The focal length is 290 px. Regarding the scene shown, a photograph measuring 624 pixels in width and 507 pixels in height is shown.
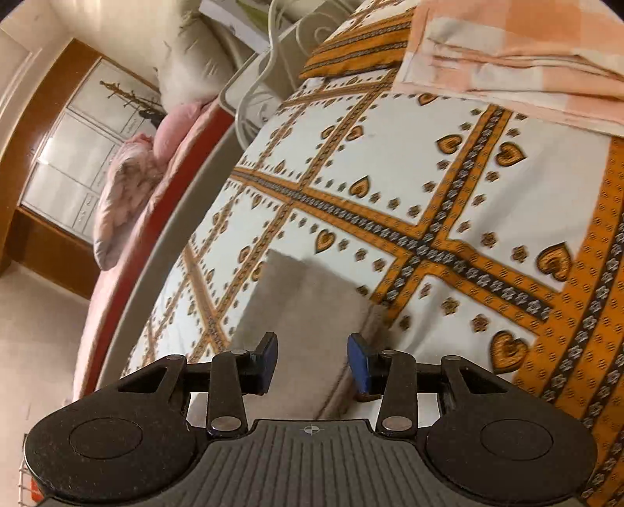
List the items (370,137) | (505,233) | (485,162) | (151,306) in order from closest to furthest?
(505,233) → (485,162) → (370,137) → (151,306)

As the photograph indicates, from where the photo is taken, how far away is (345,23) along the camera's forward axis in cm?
50.4

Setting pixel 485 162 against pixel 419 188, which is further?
pixel 419 188

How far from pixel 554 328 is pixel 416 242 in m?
0.129

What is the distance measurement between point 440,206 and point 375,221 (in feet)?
0.214

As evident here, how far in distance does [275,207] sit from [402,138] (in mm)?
201

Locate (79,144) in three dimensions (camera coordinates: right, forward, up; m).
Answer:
(-3.001, 2.571, 1.594)

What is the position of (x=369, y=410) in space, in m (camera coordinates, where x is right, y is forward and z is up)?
(0.040, 0.188, -0.101)

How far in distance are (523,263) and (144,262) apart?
1316 millimetres

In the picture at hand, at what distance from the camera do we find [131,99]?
8.494 ft

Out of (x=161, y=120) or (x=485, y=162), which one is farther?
(x=161, y=120)

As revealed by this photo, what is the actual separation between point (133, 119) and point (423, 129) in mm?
3922

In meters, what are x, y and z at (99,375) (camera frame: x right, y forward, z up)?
(-1.140, 1.165, -0.568)

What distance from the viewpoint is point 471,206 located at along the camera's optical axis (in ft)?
0.653

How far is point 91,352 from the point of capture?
113.9 centimetres

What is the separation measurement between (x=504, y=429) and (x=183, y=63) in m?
1.466

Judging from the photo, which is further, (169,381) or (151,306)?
(151,306)

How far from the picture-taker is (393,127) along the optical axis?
0.994 feet

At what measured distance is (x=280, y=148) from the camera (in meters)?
0.494

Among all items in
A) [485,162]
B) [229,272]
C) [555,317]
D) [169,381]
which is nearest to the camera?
[169,381]

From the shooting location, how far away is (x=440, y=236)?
0.211m

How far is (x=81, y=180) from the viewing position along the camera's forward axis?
2.772 m

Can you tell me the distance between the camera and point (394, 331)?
8.09 inches
